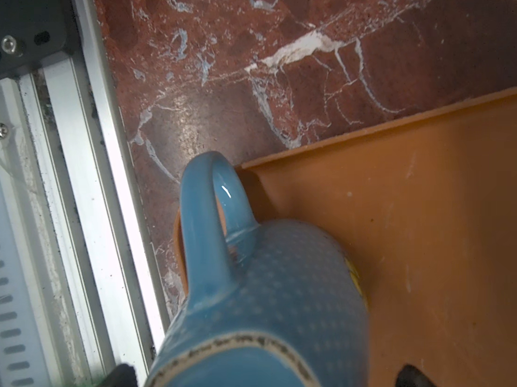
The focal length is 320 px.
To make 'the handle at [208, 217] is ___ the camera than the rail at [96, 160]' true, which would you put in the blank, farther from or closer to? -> closer to
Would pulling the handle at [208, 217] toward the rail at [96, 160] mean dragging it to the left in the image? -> yes
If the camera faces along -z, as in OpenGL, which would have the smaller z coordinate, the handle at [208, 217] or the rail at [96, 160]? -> the rail
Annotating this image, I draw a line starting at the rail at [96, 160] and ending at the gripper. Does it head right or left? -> right
